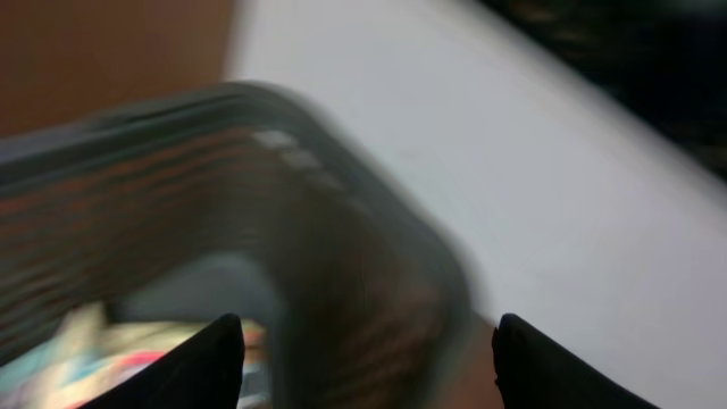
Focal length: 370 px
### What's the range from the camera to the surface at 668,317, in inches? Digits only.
19.7

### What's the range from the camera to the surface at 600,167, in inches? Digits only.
17.9

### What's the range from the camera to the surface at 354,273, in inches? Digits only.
15.3

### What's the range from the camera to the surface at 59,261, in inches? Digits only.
12.7

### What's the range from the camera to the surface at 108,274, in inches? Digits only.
14.9

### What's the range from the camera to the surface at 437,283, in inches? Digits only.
12.5

